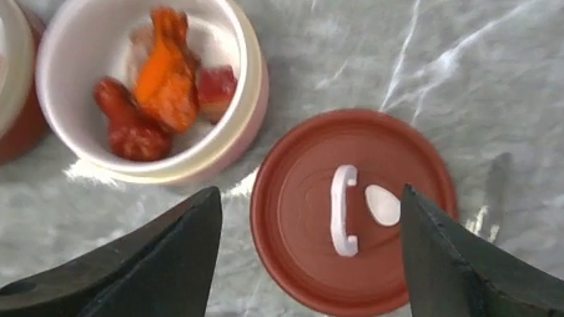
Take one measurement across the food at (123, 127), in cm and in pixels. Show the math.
Actual span ≈ 2.3 cm
Edges: (108, 142), (141, 111)
Span in the image = √((141 - 108)² + (142 - 111)²) = 45 px
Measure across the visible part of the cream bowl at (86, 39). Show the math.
Actual span ≈ 11.9 cm
Edges: (36, 74), (267, 74)
Span in the image = 267 - 36 = 231 px
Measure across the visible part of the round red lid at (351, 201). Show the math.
Actual span ≈ 11.2 cm
Edges: (296, 299), (399, 120)
Span in the image = √((399 - 296)² + (299 - 120)²) = 207 px
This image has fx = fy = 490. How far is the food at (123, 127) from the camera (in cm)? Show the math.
Depth = focal length × actual span / span in the image = 490 × 2.3 / 45 = 25.0 cm
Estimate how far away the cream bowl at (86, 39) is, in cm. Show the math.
Depth = focal length × actual span / span in the image = 490 × 11.9 / 231 = 25.2 cm
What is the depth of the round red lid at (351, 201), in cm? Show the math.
Depth = focal length × actual span / span in the image = 490 × 11.2 / 207 = 26.5 cm
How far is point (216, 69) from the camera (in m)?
0.26
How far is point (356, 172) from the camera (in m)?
0.27
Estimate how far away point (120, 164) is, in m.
0.24
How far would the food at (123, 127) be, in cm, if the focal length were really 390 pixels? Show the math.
Depth = focal length × actual span / span in the image = 390 × 2.3 / 45 = 19.9 cm
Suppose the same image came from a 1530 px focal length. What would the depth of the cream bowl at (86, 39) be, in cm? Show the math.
Depth = focal length × actual span / span in the image = 1530 × 11.9 / 231 = 78.8 cm
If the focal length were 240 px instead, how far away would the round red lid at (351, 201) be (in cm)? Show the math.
Depth = focal length × actual span / span in the image = 240 × 11.2 / 207 = 13.0 cm
